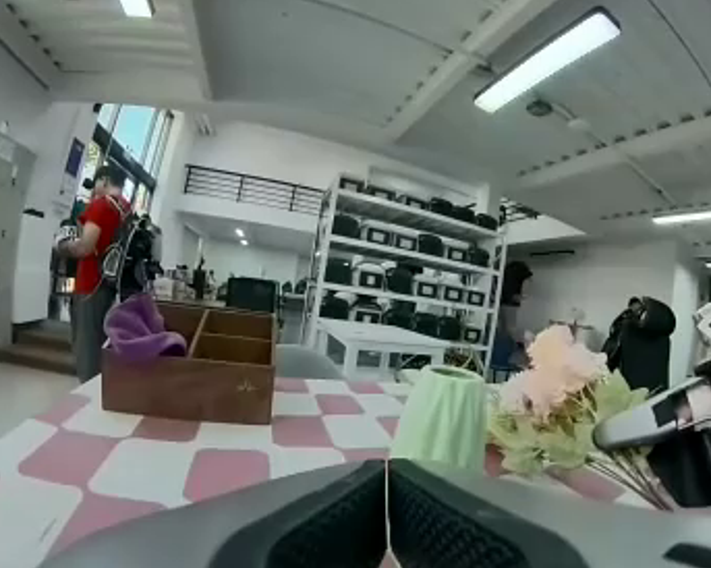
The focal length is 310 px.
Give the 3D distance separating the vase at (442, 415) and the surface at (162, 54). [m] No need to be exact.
approx 3.7 meters
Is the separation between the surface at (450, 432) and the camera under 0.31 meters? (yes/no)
yes
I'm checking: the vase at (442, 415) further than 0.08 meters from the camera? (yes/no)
yes
